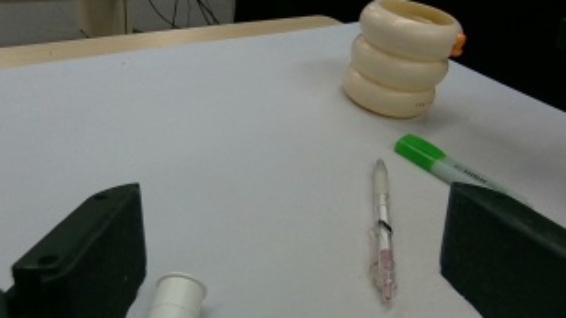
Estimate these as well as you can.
Operator: Determine the physical width of the cream pen holder at x=407, y=43.
(A) 2.5 inches (B) 3.7 inches (C) 1.6 inches
Robot: (B)
Operator: Tell which is farther away: the cream pen holder at x=407, y=43 or the white tube at x=175, y=311.
(A) the cream pen holder (B) the white tube
Robot: (A)
